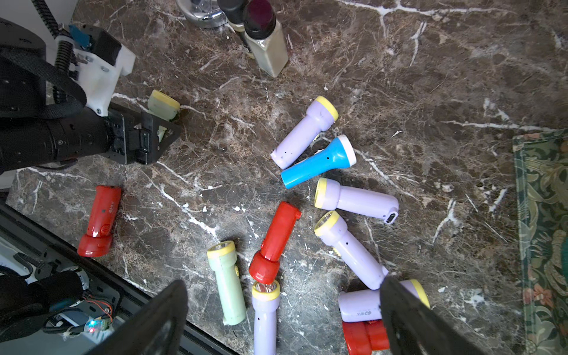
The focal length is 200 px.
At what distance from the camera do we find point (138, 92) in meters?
0.396

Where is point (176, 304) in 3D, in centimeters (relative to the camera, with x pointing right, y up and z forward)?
(-4.6, -5.2, 8.7)

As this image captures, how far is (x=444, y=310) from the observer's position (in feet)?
1.005

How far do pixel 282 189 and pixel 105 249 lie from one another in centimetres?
35.6

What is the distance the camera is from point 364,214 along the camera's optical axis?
0.302 metres

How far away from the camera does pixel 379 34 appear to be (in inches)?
13.09

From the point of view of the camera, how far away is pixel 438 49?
31.9cm

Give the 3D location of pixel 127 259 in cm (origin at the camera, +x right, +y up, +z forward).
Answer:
(-30.7, -15.3, 39.2)

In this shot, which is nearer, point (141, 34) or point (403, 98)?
point (403, 98)

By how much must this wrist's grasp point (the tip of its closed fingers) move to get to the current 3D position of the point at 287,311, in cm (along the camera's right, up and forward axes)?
(0.7, -16.7, 24.7)

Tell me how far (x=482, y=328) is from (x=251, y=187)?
41.1 centimetres

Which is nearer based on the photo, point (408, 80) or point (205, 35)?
point (408, 80)

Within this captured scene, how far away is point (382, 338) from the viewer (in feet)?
0.934

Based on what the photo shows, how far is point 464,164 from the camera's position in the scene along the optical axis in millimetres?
308

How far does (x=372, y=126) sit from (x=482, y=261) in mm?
253

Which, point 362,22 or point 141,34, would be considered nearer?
point 362,22

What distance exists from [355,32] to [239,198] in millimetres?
334

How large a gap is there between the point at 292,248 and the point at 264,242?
0.055m

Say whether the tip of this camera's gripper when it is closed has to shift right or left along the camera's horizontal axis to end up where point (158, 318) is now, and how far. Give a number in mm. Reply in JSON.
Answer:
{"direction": "left", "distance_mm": 48}

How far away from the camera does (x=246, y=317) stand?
35.3 centimetres

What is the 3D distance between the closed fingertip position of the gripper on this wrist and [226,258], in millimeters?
253

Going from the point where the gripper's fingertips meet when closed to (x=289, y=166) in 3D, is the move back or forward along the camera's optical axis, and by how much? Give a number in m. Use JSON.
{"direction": "forward", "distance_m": 0.230}

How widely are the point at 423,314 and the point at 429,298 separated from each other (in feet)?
1.083

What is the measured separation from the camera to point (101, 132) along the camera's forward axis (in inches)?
9.71

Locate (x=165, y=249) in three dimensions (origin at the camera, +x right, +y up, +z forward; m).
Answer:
(-0.224, -0.130, 0.380)
